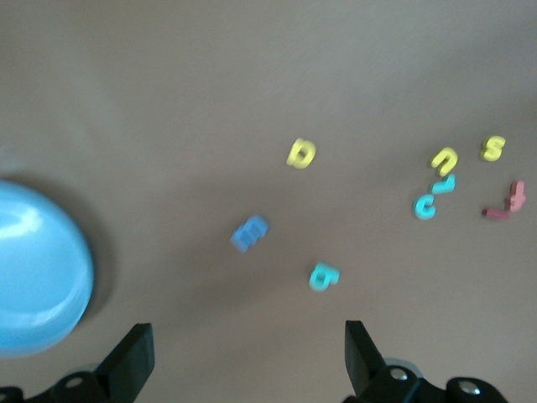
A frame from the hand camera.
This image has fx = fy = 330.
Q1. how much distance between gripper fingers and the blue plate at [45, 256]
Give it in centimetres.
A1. 31.9cm

